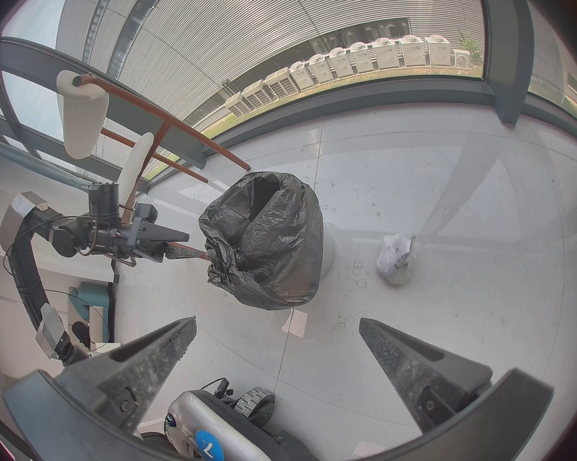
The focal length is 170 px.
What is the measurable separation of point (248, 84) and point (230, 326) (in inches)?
37.84

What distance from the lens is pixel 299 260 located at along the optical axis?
0.265 meters

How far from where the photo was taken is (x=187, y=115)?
759mm

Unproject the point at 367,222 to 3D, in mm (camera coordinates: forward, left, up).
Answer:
(430, -206, 23)

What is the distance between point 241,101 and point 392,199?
2.438 ft

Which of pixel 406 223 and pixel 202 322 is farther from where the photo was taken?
pixel 202 322

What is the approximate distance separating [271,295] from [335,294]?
23.6 cm

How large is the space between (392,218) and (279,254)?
0.315 meters

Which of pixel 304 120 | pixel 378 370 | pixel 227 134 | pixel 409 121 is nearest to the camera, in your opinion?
pixel 378 370

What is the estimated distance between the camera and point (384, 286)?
369mm

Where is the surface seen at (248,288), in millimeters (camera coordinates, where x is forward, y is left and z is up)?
(244, 59, -87)

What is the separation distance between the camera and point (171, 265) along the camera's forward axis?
928 mm

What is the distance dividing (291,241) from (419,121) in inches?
21.73

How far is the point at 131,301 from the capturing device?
1337 millimetres

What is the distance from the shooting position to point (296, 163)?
603mm

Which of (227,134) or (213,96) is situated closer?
(213,96)

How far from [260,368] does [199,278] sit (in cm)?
49.5

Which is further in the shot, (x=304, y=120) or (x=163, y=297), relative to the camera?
(x=163, y=297)

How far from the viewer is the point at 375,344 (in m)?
0.074

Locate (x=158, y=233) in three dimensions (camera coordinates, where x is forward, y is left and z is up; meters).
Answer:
(0.204, 0.182, -0.002)

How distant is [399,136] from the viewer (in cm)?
43.1

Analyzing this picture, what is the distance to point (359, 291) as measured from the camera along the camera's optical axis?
1.292 ft

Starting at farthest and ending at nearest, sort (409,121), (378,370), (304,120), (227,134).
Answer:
(227,134) > (304,120) > (409,121) > (378,370)
